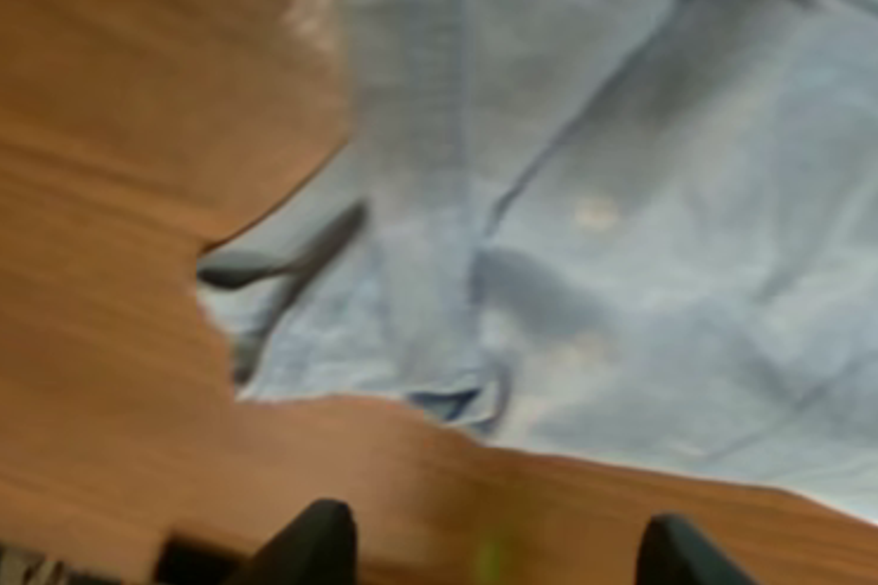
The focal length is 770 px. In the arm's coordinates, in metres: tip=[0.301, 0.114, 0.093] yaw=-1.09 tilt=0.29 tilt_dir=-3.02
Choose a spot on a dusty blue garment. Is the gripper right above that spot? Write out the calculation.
Dusty blue garment: at (739, 228)
Going straight down, the gripper lands at: (547, 125)
Gap right in the image ≈ 0.045 m
Gap up in the image ≈ -0.022 m
Image right, in the arm's axes = (cos(yaw), sin(yaw)) = (cos(-1.09), sin(-1.09)) = (0.462, -0.887)
Image up, in the arm's axes = (-sin(yaw), cos(yaw)) = (0.887, 0.462)
Move = gap right · image right + gap up · image up = 0.045 · (0.462, -0.887) + (-0.022) · (0.887, 0.462) = (0.001, -0.050) m
New position = tip + move = (0.301, 0.114) + (0.001, -0.050) = (0.302, 0.064) m
Distance to move = √(0.001² + (-0.050)²) = 0.050 m
Lined up (within 0.02 m)? 0.050 ≥ 0.02, so no
